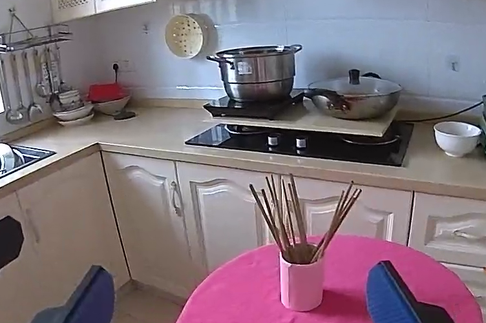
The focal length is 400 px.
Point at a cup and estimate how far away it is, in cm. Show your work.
Pixel: (301, 283)
Edges: (279, 282), (323, 285)
Apparent span = √((323 − 279)² + (285 − 282)²) = 44 px
Real span ≈ 8.1 cm
Depth = focal length × real span / apparent span = 400 × 8.1 / 44 = 73.6 cm
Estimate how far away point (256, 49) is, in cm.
144.1
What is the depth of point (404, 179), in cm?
100.3
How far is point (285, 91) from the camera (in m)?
1.409
